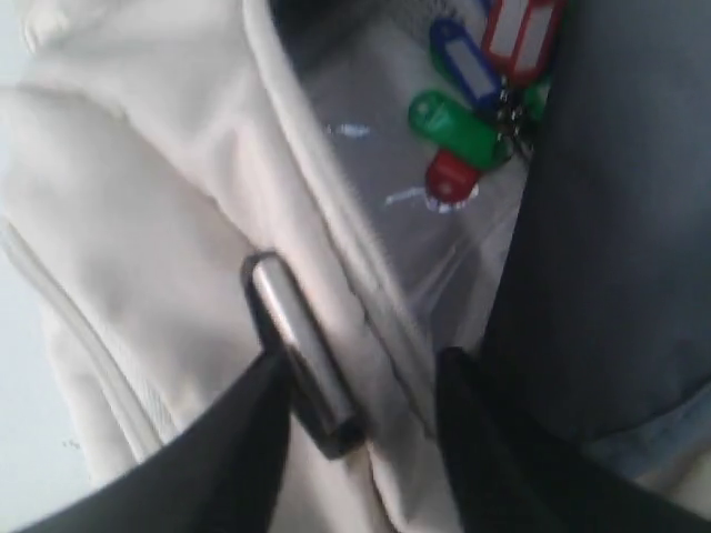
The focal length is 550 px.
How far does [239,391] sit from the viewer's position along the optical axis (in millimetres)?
96

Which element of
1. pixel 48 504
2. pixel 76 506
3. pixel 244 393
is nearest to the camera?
pixel 76 506

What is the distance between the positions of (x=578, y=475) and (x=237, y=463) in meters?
0.046

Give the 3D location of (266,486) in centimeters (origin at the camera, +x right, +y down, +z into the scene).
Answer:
(-1.5, 4.3, 9.7)

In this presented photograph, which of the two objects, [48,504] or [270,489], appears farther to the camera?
[48,504]

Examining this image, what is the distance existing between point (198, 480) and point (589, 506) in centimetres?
4.7

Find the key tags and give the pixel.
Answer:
(458,127)

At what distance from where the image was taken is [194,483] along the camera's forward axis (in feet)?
0.229

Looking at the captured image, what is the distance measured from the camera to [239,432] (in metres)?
0.083

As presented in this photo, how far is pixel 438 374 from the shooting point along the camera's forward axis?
11.3 centimetres

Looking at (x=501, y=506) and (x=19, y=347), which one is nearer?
(x=501, y=506)

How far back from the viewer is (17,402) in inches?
11.42

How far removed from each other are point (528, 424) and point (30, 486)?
287 mm

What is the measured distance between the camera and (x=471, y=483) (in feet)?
0.302

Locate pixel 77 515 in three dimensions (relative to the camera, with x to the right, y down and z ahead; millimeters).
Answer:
(-31, 31, 62)

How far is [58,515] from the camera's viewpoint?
6.3 centimetres

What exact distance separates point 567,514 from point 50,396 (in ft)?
0.978

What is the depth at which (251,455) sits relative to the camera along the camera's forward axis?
8.6 cm
